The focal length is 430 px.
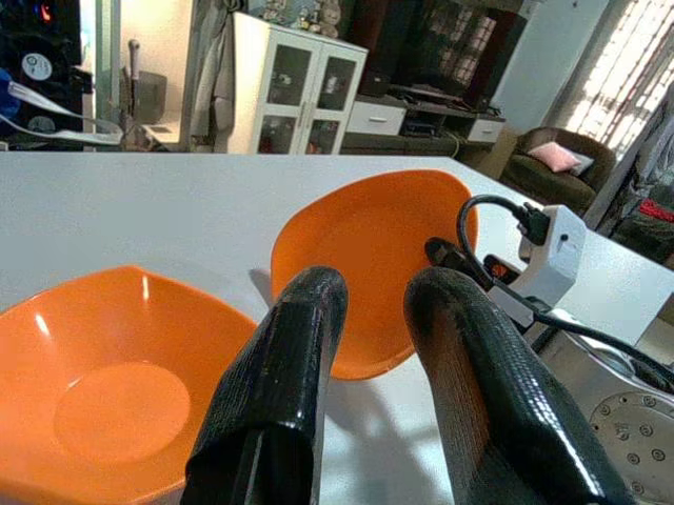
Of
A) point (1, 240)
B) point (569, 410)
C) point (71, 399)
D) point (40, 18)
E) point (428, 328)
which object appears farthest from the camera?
point (40, 18)

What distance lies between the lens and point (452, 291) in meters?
0.085

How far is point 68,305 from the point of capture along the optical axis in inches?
12.67

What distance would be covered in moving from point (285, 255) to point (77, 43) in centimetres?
90.0

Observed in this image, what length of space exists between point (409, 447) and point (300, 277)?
0.981ft

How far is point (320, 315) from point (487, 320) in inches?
1.14

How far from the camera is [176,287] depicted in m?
0.356

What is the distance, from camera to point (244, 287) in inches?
18.22

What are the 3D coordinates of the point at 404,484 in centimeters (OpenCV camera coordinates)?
(4.7, 17.3, 32.4)

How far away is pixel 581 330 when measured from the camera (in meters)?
0.269

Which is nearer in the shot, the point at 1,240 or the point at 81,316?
the point at 81,316

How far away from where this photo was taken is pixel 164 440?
0.299 m

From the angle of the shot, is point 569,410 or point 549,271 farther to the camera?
point 549,271

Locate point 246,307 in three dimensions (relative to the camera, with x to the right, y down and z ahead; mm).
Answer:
(-96, 54, 437)

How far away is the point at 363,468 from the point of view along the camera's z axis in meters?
0.326

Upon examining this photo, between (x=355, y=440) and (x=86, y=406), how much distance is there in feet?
0.658

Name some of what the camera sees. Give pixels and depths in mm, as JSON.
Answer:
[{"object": "bowl", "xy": [105, 389], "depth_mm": 320}]

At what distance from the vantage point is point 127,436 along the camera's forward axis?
0.969 feet
